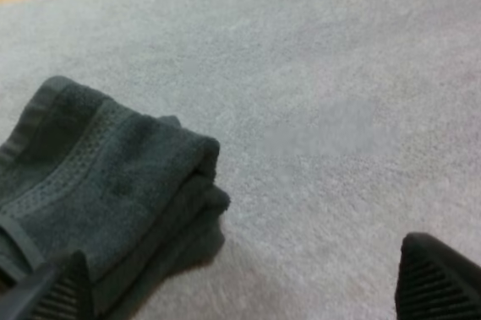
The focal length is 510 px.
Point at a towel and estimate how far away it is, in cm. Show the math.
Location: (95, 176)
Opposite edges: (3, 144), (196, 264)
Size in pixels = √((196 − 3)² + (264 − 144)²) = 227 px
Actual size ≈ 16.8 cm
Depth = focal length × actual size ÷ size in pixels = 510 × 16.8 ÷ 227 = 37.7 cm
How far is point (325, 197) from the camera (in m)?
0.394
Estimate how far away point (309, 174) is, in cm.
41.1
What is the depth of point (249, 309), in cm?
33.9
